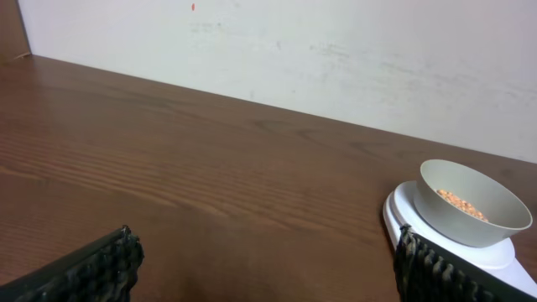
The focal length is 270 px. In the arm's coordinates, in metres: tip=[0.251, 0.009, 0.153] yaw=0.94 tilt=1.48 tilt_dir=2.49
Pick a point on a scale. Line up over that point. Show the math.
Scale: pixel (492, 258)
Where the gripper would land: below the picture
Offset right in the picture ≈ 0.279 m
Offset up in the picture ≈ 0.131 m
Picture right, in the arm's axes = (cos(yaw), sin(yaw)) = (cos(0.94), sin(0.94)) = (0.590, 0.808)
Picture up, in the arm's axes = (-sin(yaw), cos(yaw)) = (-0.808, 0.590)
Move = offset right × picture right + offset up × picture up = 0.279 × (0.590, 0.808) + 0.131 × (-0.808, 0.590) = (0.059, 0.303) m
Target = tip + move = (0.251, 0.009) + (0.059, 0.303) = (0.310, 0.312) m
Distance to move = √(0.059² + 0.303²) = 0.309 m
Lined up to begin with (within 0.02 m)? 0.309 ≥ 0.02, so no
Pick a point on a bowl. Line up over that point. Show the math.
Bowl: pixel (446, 175)
Where the gripper would land: below the picture
Offset right in the picture ≈ 0.265 m
Offset up in the picture ≈ 0.234 m
Picture right, in the arm's axes = (cos(yaw), sin(yaw)) = (cos(0.94), sin(0.94)) = (0.590, 0.808)
Picture up, in the arm's axes = (-sin(yaw), cos(yaw)) = (-0.808, 0.590)
Move = offset right × picture right + offset up × picture up = 0.265 × (0.590, 0.808) + 0.234 × (-0.808, 0.590) = (-0.033, 0.352) m
Target = tip + move = (0.251, 0.009) + (-0.033, 0.352) = (0.218, 0.361) m
Distance to move = √((-0.033)² + 0.352²) = 0.354 m
Lined up to begin with (within 0.02 m)? 0.354 ≥ 0.02, so no
